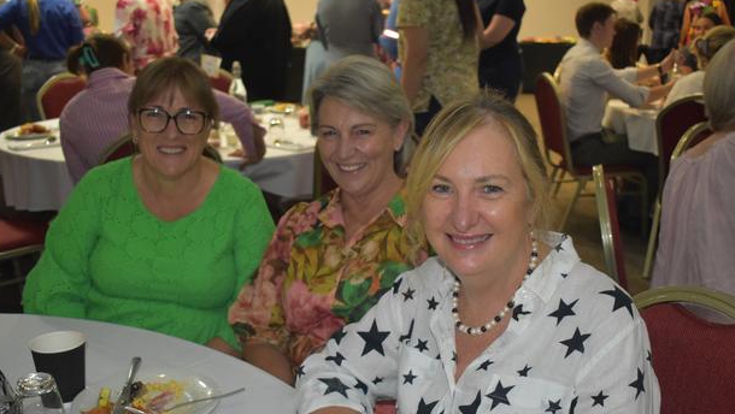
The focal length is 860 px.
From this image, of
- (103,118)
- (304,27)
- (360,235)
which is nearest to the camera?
(360,235)

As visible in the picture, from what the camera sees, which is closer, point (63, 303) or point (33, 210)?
point (63, 303)

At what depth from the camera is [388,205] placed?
2076 mm

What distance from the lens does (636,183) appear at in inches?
233

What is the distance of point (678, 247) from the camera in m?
2.51

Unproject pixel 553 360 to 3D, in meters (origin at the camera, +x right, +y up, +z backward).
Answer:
(0.29, -0.24, -1.34)

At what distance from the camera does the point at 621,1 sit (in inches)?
398

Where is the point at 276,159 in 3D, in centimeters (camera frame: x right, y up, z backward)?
(-41, 22, -389)

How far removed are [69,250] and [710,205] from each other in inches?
70.7

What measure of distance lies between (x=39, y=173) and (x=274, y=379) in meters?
2.74

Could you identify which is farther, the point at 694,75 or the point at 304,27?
the point at 304,27

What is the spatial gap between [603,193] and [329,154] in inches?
28.4

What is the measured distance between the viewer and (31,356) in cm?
169

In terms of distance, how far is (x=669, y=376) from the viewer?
1.43 metres

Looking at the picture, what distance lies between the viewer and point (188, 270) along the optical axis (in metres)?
2.15

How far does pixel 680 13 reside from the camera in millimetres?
9769

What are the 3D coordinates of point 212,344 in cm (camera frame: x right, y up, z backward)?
(-39, -35, -218)

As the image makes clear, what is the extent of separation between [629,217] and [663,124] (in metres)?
1.42

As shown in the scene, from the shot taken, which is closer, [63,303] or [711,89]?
[63,303]

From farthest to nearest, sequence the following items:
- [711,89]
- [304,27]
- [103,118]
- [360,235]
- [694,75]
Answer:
[304,27] > [694,75] > [103,118] > [711,89] > [360,235]

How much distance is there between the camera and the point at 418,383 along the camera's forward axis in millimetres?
1510

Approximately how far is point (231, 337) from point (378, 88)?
2.42ft

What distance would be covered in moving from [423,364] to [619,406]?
374mm
